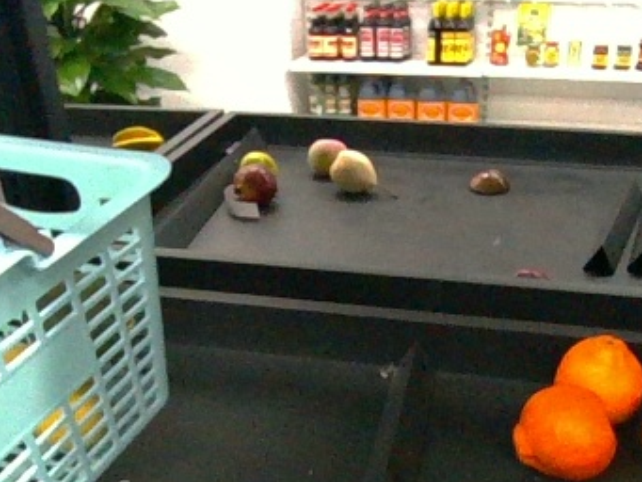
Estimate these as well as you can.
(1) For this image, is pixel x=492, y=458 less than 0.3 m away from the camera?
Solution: no
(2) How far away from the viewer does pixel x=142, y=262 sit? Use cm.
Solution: 51.9 cm
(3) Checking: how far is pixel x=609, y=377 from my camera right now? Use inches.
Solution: 28.3 in
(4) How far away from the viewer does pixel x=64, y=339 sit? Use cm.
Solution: 44.6 cm
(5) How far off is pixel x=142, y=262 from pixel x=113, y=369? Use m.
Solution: 0.075 m
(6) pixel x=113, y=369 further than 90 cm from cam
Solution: no
